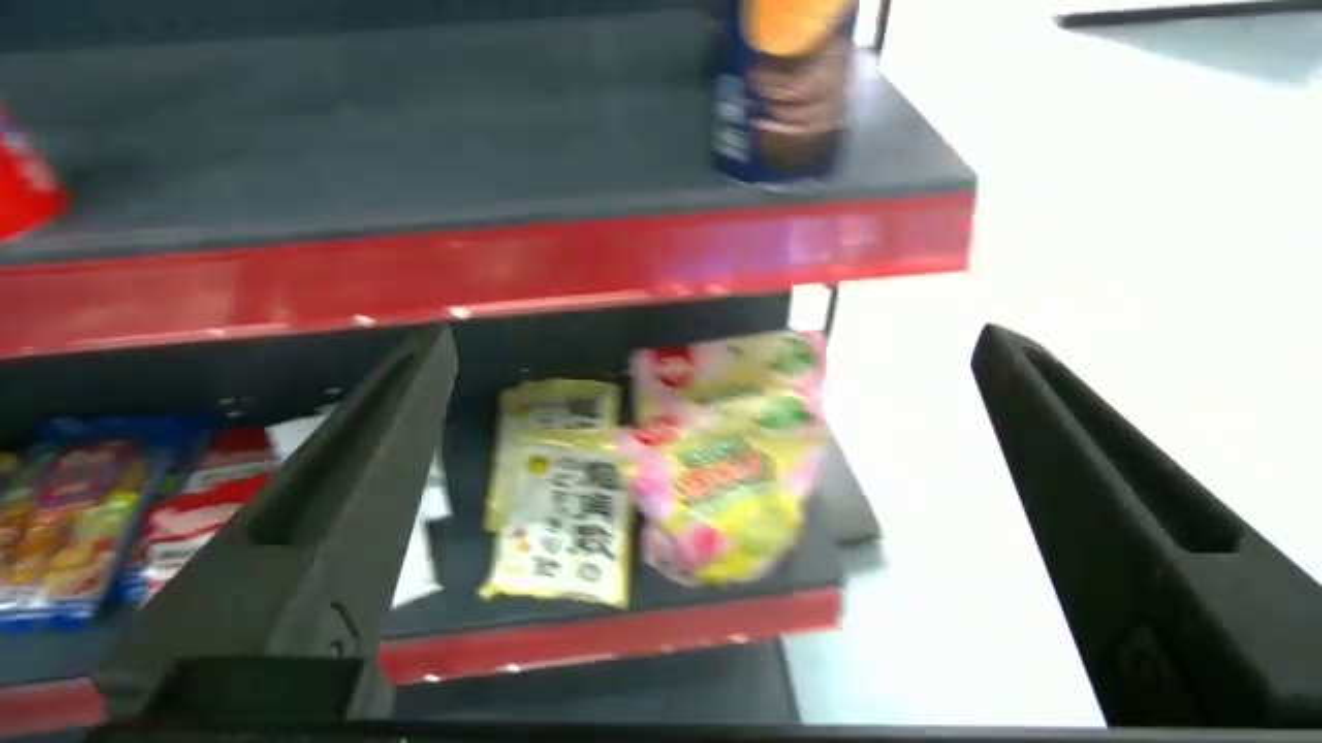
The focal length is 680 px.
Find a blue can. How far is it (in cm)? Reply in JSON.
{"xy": [788, 38], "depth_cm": 28.5}
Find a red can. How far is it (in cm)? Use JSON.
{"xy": [34, 199], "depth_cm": 31.5}
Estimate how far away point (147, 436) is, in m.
0.755
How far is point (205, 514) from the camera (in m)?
0.654
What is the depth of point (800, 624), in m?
0.679
